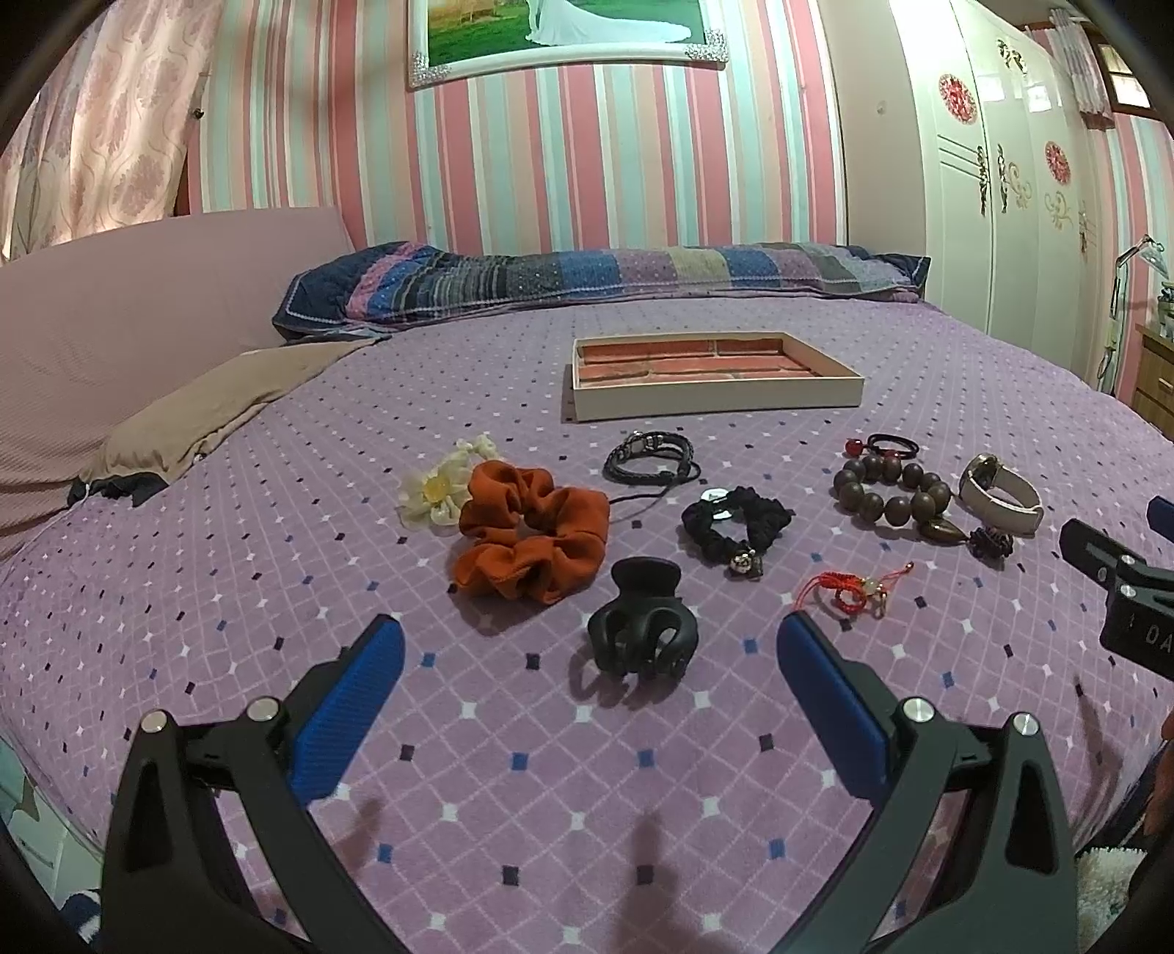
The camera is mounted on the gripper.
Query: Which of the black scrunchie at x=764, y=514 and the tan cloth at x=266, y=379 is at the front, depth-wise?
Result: the black scrunchie
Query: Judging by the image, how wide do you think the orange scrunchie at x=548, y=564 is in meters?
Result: 0.08 metres
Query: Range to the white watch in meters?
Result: 0.25 metres
